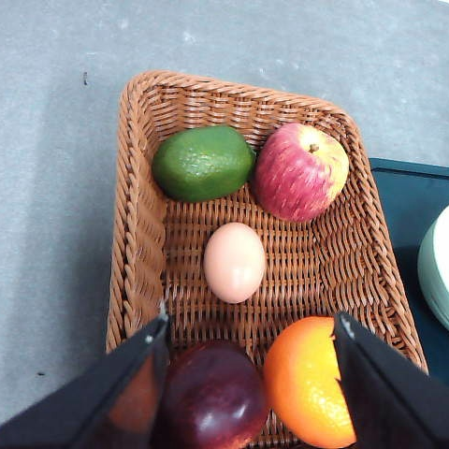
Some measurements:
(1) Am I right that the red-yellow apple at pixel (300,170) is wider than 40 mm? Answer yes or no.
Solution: Yes.
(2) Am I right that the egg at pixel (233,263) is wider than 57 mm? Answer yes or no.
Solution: No.
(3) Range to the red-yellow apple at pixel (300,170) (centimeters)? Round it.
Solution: 31 cm.
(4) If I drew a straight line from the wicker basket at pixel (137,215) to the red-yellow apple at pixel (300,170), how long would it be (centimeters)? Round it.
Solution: 12 cm.
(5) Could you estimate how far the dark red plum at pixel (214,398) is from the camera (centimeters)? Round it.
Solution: 22 cm.
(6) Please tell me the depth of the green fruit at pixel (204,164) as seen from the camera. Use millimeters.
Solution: 303 mm.
